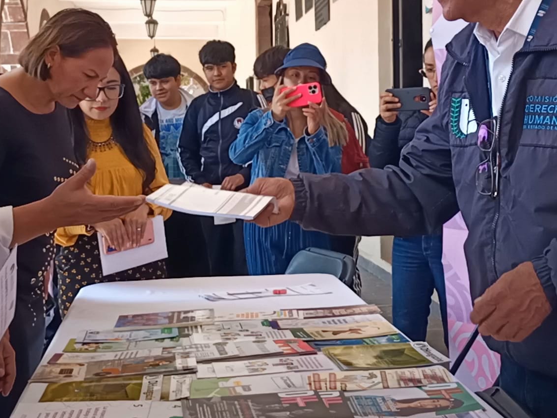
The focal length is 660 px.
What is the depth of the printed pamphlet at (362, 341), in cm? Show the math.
Endpoints: (312, 346), (406, 337)
Actual size: about 19.8 cm
Apparent size = sqrt((406 - 312)^2 + (346 - 337)^2) = 94 px
Depth = focal length * actual size / apparent size = 660 * 19.8 / 94 = 139.0 cm
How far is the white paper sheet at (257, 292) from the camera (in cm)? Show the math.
Endpoints: (200, 297), (321, 288)
Actual size: about 34.2 cm
Apparent size = sqrt((321 - 200)^2 + (297 - 288)^2) = 121 px
Depth = focal length * actual size / apparent size = 660 * 34.2 / 121 = 186.5 cm
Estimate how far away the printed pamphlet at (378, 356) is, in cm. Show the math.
Endpoints: (330, 359), (440, 353)
Actual size: about 21.6 cm
Apparent size = sqrt((440 - 330)^2 + (359 - 353)^2) = 110 px
Depth = focal length * actual size / apparent size = 660 * 21.6 / 110 = 129.6 cm
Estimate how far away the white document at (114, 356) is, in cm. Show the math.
Endpoints: (49, 358), (165, 353)
Actual size: about 23.5 cm
Apparent size = sqrt((165 - 49)^2 + (358 - 353)^2) = 116 px
Depth = focal length * actual size / apparent size = 660 * 23.5 / 116 = 133.7 cm
